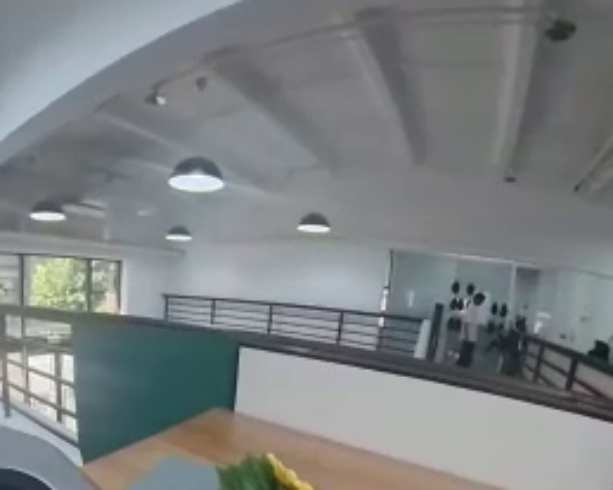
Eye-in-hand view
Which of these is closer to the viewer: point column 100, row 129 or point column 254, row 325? Between point column 100, row 129 and point column 254, row 325, the one closer to the camera is point column 100, row 129.
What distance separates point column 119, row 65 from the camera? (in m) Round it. The camera's distance to point column 119, row 65 comes out to 1.5 m.
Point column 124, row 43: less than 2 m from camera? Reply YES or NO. YES
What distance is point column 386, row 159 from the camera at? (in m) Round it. By my estimate, point column 386, row 159 is 5.6 m from the camera.
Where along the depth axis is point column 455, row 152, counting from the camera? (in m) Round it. The camera sees point column 455, row 152 at a depth of 5.2 m.
